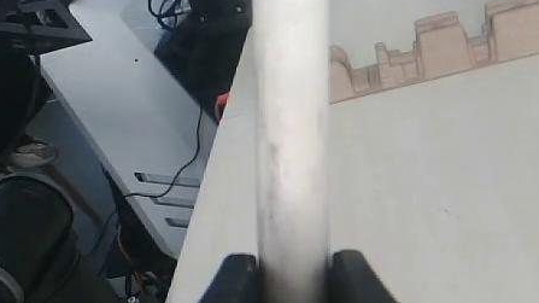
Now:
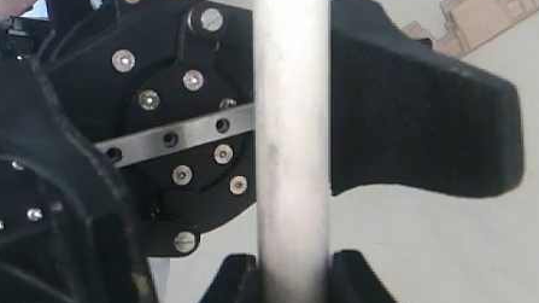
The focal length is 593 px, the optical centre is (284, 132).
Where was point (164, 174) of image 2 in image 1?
moved
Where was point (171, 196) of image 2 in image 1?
moved
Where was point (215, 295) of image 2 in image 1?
on the gripper
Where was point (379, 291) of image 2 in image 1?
on the gripper
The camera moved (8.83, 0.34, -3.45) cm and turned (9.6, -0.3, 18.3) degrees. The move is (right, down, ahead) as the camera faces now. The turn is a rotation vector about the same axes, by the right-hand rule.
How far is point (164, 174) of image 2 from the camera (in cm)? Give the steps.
Same point in image 1: it moved, so can't triangulate
Depth by eye ≈ 17.5 cm
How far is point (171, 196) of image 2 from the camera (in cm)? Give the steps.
Same point in image 1: it moved, so can't triangulate
Depth by eye ≈ 17.8 cm
